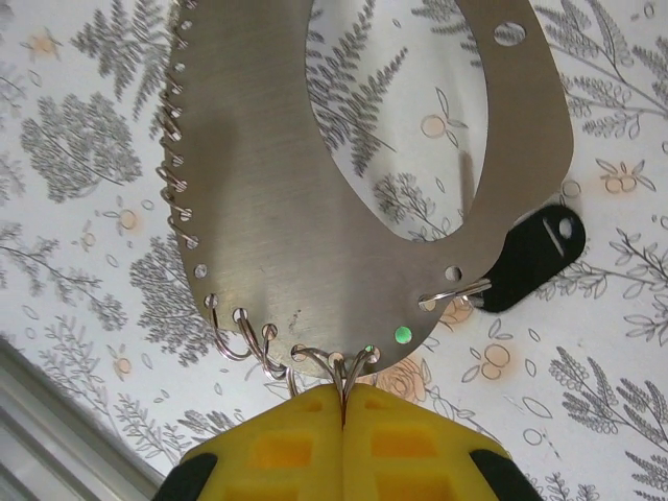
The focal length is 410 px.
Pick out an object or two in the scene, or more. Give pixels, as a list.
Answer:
- keyring (343, 208)
- small wire ring (356, 364)

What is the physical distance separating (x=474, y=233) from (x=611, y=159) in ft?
0.223

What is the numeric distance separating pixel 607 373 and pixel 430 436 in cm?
10.6

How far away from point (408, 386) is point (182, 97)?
0.131 metres

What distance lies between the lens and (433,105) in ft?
0.488

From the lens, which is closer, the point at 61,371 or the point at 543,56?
the point at 543,56

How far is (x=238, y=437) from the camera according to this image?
0.223ft

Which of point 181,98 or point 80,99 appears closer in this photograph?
point 181,98

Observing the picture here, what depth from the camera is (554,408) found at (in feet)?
0.476

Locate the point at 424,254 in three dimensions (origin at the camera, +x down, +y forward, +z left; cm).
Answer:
(0.1, 10.7, -2.3)

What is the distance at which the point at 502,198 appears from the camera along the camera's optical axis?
0.105m

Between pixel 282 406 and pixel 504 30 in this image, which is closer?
pixel 282 406

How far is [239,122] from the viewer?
0.404 ft

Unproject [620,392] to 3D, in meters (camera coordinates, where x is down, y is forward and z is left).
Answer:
(0.049, 0.139, -0.098)

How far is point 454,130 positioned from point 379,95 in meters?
0.031

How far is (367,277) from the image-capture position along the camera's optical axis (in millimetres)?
110

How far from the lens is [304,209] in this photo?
116mm

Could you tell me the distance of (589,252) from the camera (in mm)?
138
